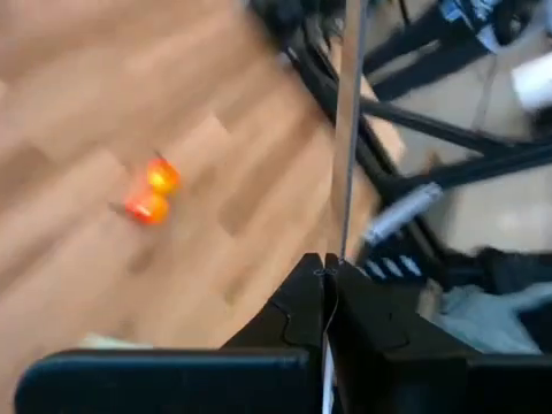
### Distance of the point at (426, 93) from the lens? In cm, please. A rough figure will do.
300 centimetres or so.

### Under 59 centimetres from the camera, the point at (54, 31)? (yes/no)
yes

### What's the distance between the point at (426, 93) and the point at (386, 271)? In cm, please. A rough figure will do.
That's roughly 263 centimetres.

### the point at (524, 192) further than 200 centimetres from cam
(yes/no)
yes

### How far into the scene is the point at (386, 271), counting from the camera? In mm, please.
It's about 811 millimetres away.

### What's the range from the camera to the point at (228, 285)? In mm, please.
Approximately 446 millimetres.

